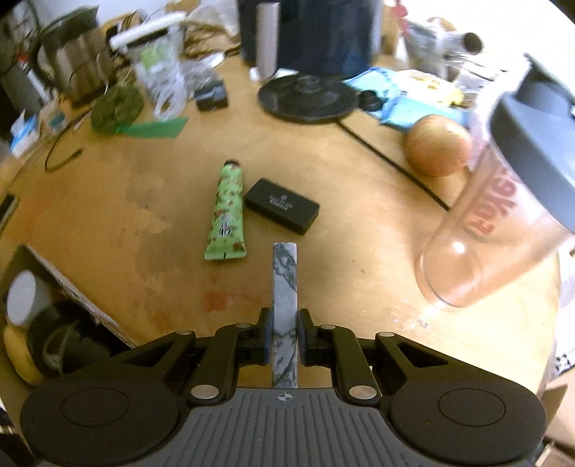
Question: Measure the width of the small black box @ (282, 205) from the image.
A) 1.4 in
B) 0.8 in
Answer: A

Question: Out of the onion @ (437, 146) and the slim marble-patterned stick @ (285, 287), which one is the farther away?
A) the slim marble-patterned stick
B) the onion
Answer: B

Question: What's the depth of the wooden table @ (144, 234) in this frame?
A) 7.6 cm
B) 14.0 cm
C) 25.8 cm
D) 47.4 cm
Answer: C

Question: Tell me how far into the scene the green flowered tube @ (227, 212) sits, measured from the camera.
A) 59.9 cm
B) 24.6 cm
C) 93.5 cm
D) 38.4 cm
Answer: B

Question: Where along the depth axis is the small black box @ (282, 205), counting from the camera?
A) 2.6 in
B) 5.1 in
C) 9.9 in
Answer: C

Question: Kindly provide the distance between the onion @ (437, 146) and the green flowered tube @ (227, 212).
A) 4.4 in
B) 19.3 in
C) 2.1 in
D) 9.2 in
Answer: D

